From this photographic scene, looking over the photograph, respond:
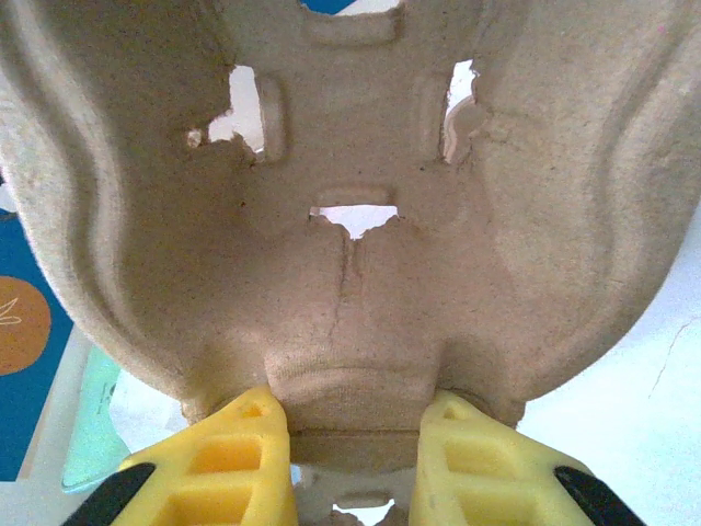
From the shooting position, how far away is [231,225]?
90 millimetres

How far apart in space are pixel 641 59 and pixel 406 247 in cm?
5.0

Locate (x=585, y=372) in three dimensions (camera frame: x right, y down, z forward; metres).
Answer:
(0.202, 0.093, 0.364)

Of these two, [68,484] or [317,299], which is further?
[68,484]

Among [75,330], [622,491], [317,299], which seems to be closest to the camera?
[317,299]

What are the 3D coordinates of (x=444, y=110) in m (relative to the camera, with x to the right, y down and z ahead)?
(0.018, -0.030, 0.083)

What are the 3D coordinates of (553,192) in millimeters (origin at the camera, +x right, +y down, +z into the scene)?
(34, -12, 71)

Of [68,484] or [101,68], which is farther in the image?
[68,484]

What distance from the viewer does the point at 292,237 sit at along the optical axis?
0.095 meters

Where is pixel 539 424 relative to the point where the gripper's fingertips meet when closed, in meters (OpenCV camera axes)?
(0.164, 0.106, 0.276)

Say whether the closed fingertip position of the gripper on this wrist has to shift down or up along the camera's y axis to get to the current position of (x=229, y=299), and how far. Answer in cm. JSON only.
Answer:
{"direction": "up", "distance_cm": 2.6}

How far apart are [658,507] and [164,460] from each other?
0.374m

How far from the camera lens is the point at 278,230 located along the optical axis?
0.095 meters

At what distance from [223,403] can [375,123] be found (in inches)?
2.59

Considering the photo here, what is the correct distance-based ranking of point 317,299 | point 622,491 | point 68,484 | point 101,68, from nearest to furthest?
point 101,68 → point 317,299 → point 622,491 → point 68,484

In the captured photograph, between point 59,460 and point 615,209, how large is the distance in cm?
91.0

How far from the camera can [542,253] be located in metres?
0.077

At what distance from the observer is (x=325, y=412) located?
0.267ft

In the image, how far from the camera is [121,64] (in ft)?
0.207

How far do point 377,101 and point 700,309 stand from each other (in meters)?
0.374

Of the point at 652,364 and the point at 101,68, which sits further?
the point at 652,364

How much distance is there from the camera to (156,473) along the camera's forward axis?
61mm

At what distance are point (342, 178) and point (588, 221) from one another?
4.7 centimetres

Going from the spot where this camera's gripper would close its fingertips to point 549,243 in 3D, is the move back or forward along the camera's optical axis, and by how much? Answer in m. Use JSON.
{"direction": "back", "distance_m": 0.018}

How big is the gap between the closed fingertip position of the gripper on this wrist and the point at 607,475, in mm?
334

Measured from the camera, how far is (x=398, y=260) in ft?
0.297

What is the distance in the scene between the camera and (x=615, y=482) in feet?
1.063
